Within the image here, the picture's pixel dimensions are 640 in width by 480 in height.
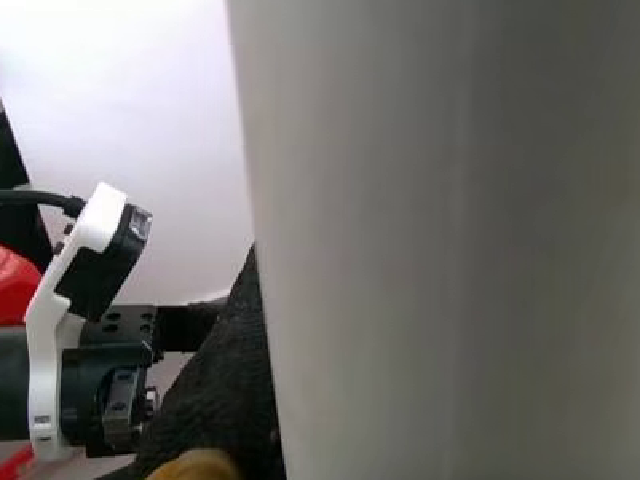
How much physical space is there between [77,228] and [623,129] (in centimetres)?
27.1

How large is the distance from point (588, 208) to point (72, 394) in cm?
28.7

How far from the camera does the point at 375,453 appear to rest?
0.062 metres

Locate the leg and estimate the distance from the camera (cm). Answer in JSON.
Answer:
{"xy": [511, 222], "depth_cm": 5.0}

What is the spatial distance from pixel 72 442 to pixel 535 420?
0.929 ft

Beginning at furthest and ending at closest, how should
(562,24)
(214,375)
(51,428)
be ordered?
(51,428), (214,375), (562,24)

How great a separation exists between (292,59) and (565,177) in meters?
0.024

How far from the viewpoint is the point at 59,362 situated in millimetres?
296

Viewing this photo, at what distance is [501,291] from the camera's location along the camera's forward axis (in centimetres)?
5.2

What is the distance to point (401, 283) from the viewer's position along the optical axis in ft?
0.180

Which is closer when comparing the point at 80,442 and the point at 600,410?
the point at 600,410

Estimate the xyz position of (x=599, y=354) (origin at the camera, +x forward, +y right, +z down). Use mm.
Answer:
(53, 24, 10)

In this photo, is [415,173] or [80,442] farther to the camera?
[80,442]

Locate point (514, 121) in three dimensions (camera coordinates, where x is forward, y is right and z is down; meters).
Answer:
(0.047, 0.015, -0.009)

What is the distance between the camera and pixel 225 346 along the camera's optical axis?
73 millimetres

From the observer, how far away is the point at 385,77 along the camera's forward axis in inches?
1.93

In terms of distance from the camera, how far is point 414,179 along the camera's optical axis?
0.051 meters

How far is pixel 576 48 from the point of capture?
0.044 metres
